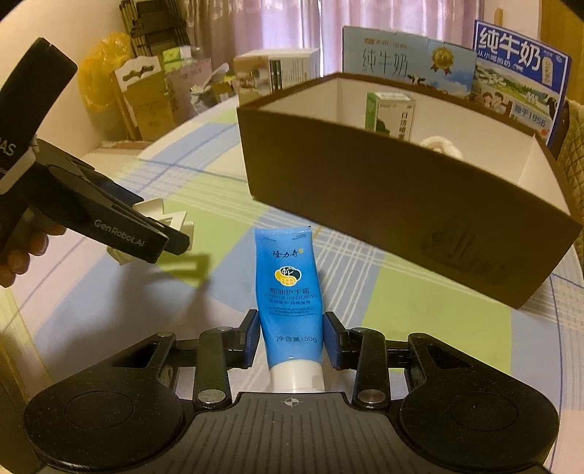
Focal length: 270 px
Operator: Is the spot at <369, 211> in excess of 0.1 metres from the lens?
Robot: Yes
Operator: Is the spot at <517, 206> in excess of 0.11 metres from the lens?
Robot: Yes
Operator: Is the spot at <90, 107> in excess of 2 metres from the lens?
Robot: No
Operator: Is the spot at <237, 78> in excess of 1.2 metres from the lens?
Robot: No
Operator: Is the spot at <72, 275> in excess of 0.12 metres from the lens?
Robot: Yes
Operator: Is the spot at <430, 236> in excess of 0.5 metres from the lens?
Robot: No
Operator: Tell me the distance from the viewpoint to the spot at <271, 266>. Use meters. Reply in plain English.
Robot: About 0.168 metres.
